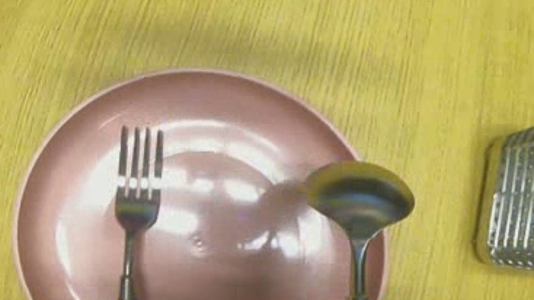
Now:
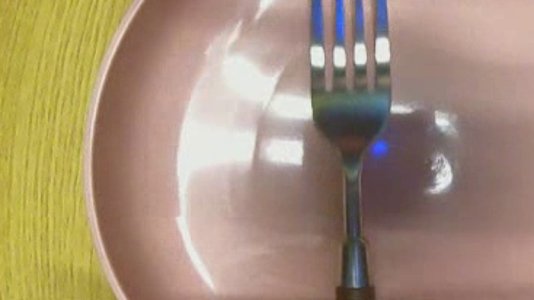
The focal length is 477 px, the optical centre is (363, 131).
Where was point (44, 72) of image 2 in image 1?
out of view
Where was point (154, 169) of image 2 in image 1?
[48, 232]
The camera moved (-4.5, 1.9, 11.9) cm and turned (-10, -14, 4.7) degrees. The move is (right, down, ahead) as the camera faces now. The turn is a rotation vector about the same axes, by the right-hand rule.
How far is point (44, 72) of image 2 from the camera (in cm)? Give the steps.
Match in image 1: out of view, so can't triangulate
Depth by eye ≈ 14.5 cm
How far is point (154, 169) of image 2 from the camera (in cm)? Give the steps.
Match in image 1: (48, 232)
Lens distortion: too large to triangulate
Depth by eye ≈ 13.3 cm
